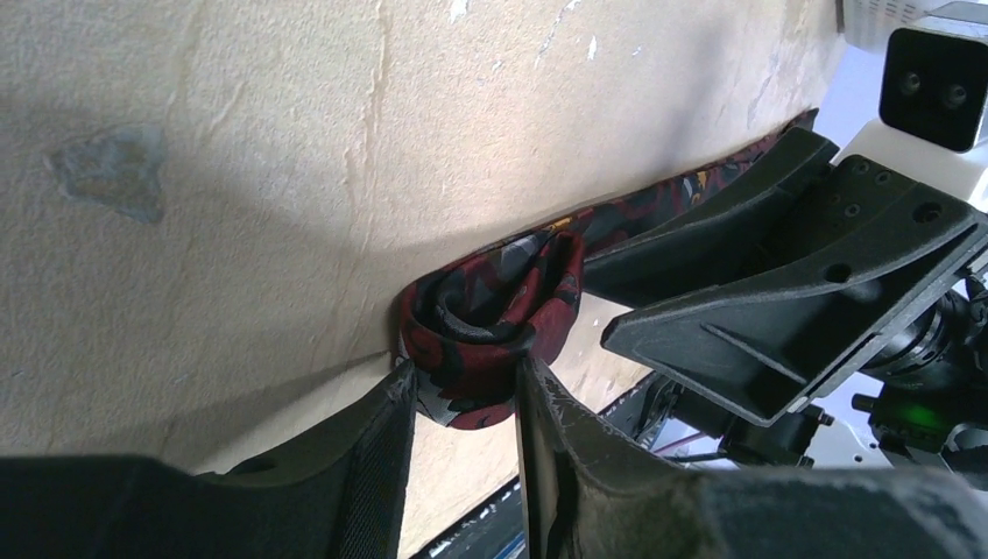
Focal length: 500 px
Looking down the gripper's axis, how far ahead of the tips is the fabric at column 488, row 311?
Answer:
0.026 m
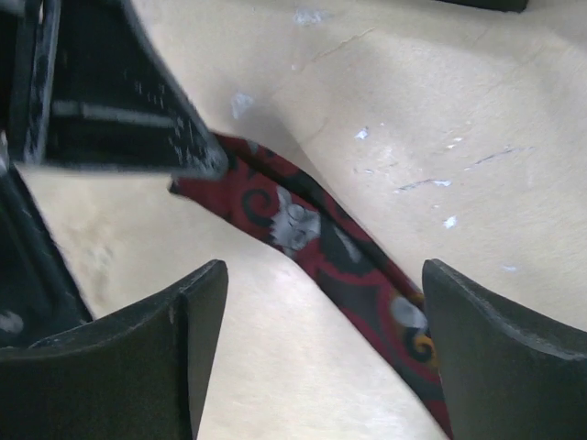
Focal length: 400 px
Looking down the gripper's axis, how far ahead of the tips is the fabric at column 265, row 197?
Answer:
0.066 m
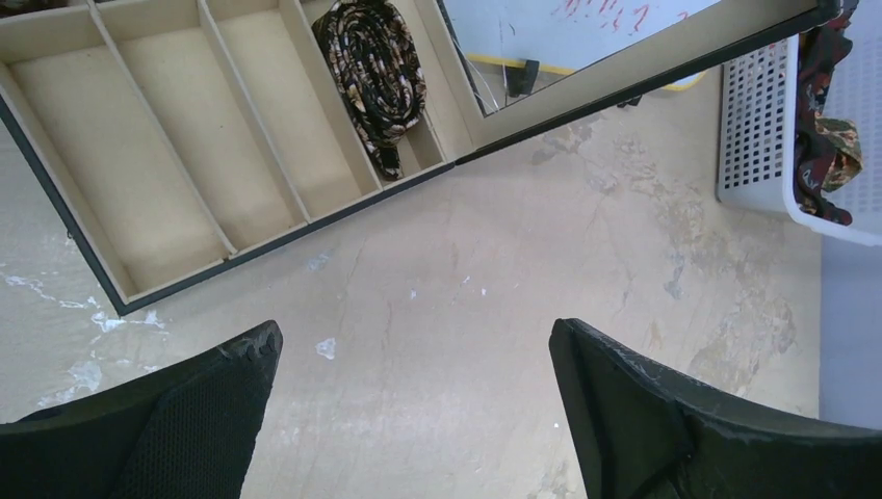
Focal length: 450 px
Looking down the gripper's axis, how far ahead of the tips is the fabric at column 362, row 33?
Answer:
0.243 m
